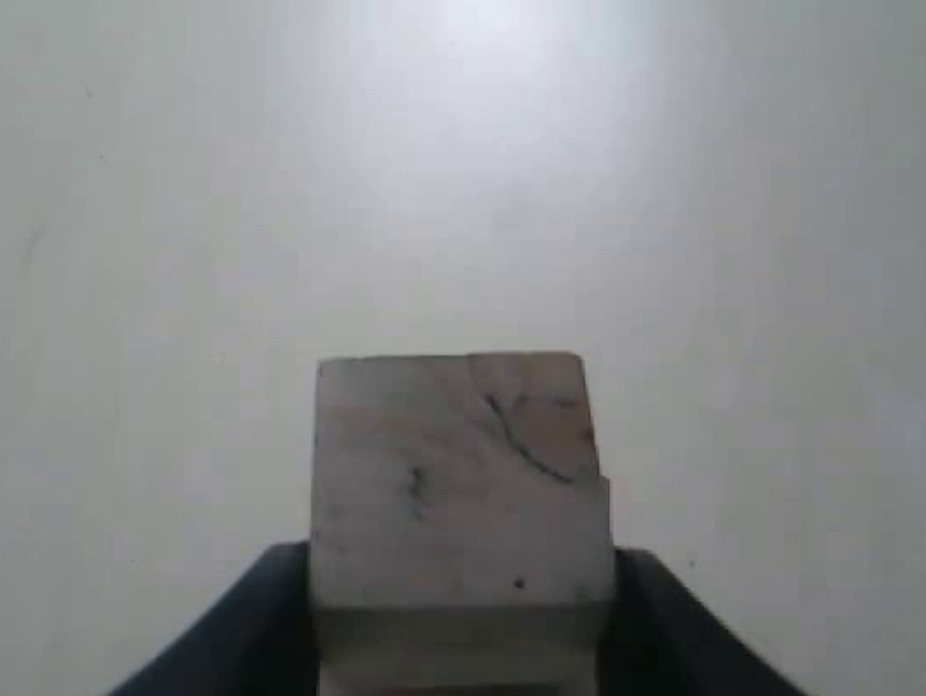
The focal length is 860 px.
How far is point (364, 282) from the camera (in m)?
0.439
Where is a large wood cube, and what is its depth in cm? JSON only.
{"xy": [465, 563], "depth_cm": 10.6}
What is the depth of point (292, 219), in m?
0.464
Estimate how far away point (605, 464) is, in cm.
37.9
